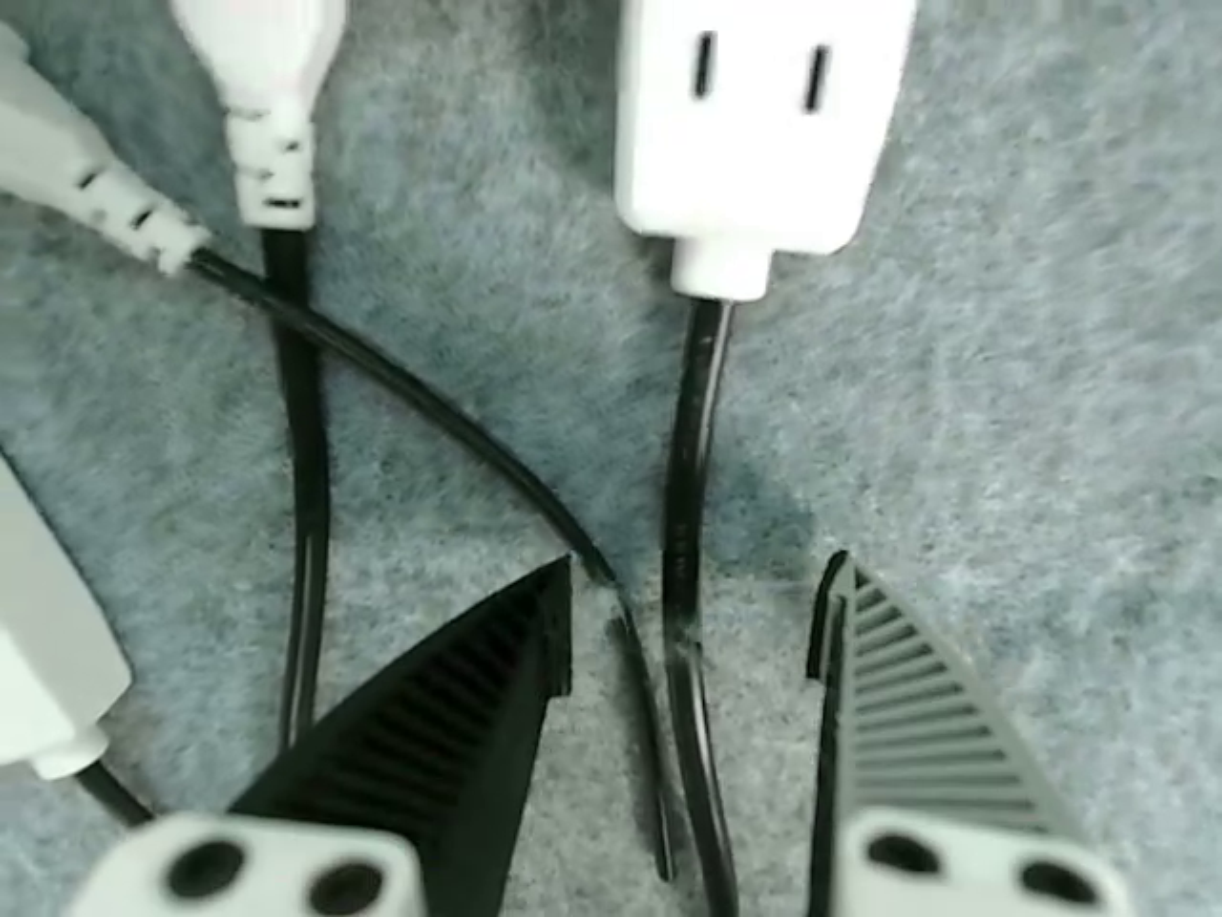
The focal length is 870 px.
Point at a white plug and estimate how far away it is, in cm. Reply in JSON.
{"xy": [757, 106], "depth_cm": 9.5}
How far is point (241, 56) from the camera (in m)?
0.106
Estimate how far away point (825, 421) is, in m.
0.124
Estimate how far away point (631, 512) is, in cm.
13.1
